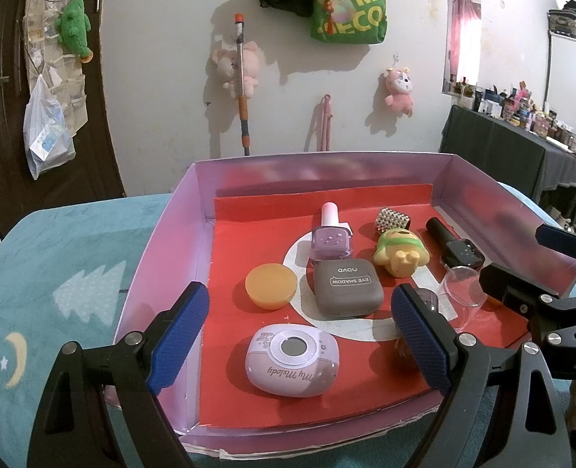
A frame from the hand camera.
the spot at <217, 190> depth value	9.9 in
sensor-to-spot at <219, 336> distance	6.3 in
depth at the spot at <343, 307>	6.5 in
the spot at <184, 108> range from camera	38.4 in
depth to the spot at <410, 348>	3.4 in
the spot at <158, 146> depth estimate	41.6 in
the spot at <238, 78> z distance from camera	33.1 in
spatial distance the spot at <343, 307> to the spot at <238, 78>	38.1 in
